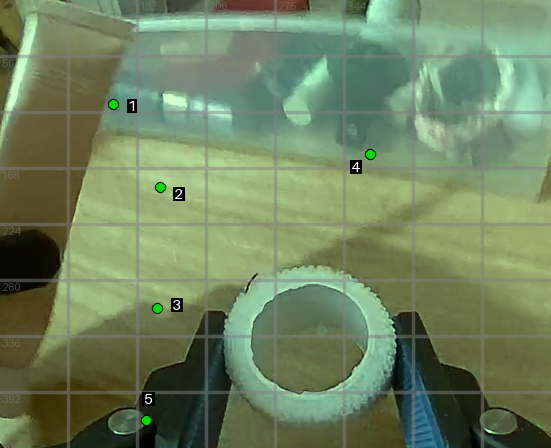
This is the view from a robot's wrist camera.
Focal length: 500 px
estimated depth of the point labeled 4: 21cm
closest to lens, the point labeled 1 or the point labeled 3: The point labeled 3
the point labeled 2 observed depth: 24cm
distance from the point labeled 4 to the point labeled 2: 10cm
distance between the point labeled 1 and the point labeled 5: 22cm
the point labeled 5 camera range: 8cm
